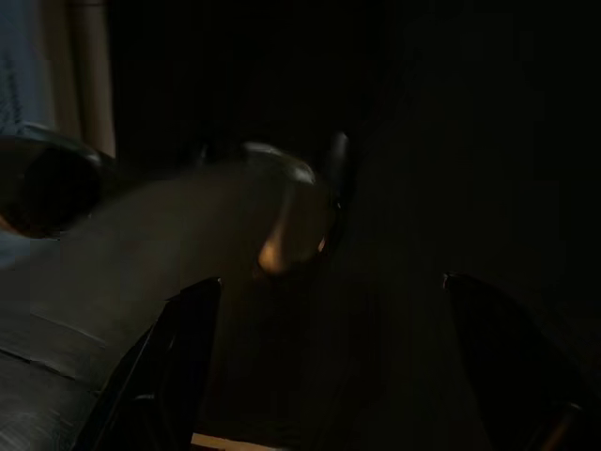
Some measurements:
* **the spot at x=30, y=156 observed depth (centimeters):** 27.1
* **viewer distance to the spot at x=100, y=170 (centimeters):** 30.2
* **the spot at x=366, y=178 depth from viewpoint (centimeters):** 59.0
